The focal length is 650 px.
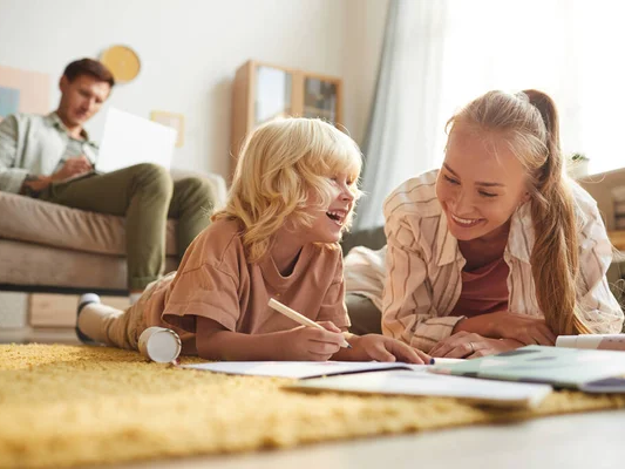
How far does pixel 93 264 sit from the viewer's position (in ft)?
6.82

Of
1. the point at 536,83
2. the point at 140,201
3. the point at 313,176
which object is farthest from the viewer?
the point at 536,83

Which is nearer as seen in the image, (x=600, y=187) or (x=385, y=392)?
(x=385, y=392)

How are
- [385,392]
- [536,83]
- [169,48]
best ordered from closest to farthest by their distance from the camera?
1. [385,392]
2. [536,83]
3. [169,48]

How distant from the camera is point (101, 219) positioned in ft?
6.89

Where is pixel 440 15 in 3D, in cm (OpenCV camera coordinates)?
(67, -115, 341)

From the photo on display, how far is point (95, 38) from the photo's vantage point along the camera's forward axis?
3.44 metres

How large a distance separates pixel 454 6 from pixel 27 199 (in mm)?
2308

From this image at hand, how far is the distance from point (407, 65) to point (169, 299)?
2.90 meters

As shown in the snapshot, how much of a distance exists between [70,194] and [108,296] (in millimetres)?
377

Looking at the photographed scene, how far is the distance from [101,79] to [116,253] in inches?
31.3

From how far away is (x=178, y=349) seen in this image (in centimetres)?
93

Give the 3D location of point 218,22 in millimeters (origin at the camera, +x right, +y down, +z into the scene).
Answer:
(-540, -1219, 3763)

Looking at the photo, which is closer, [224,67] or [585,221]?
[585,221]

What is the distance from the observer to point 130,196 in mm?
2107

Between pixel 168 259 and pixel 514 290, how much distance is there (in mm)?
1319

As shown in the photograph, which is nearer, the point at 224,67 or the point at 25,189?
the point at 25,189

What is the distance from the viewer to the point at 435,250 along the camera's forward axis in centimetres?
127

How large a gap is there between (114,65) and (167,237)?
5.35ft

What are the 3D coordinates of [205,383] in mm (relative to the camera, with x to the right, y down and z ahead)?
(-104, 145, 636)

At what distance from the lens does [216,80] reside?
3708mm

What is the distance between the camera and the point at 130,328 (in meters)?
1.32

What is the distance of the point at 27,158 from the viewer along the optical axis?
7.94ft
